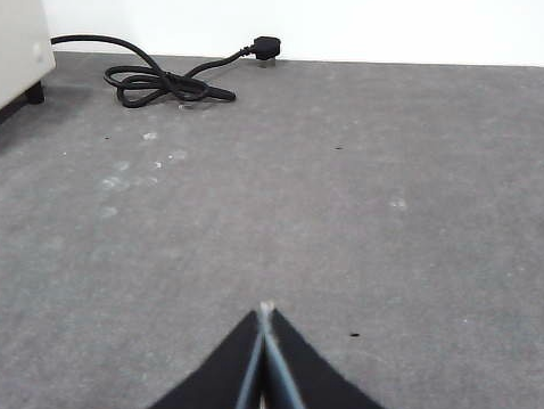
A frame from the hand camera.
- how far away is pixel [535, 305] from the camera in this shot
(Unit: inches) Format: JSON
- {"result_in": 12.3}
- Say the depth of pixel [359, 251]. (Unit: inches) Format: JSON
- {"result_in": 14.0}
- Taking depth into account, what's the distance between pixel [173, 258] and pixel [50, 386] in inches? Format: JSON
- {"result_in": 4.5}
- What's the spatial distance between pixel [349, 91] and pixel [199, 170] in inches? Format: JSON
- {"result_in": 10.3}
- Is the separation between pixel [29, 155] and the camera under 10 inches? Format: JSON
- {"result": false}
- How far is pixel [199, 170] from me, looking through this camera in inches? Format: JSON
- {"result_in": 17.7}
